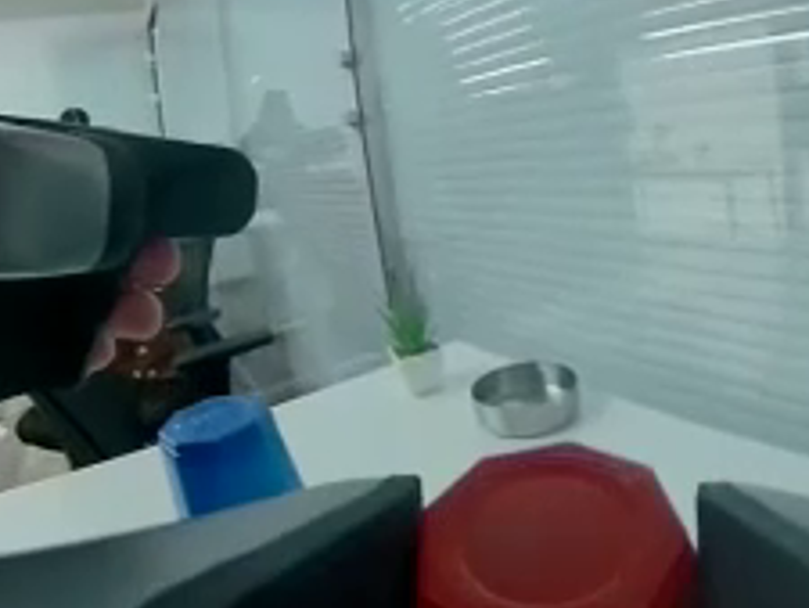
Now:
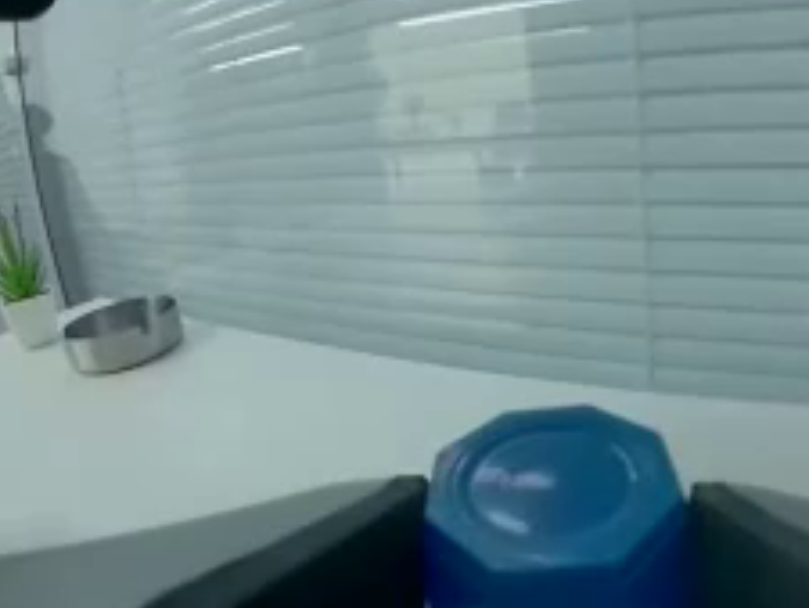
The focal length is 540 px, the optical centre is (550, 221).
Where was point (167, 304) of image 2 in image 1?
[563, 373]
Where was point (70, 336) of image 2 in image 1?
[476, 398]
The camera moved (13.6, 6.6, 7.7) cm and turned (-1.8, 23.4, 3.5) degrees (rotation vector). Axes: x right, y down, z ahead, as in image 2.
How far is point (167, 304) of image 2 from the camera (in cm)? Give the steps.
Same point in image 1: (563, 373)
Lens distortion: too large to triangulate
Depth by eye ≈ 39.8 cm
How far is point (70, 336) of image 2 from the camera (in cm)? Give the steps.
Same point in image 1: (476, 398)
Lens distortion: too large to triangulate
Depth by eye ≈ 34.6 cm
